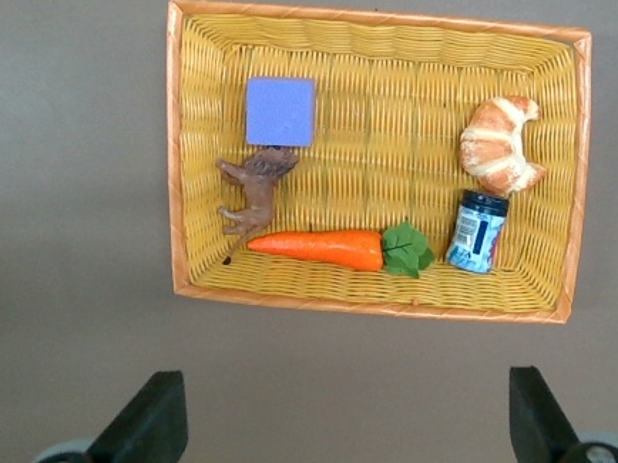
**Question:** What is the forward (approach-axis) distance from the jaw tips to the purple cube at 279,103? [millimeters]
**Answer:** 357

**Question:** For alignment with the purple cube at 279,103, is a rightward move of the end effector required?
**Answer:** No

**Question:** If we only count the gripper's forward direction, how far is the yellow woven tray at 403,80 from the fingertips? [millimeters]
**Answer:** 418

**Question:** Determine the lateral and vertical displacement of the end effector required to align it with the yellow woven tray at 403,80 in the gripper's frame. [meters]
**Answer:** 0.033 right and 0.110 up

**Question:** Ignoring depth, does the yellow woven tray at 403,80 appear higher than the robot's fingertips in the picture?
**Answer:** Yes

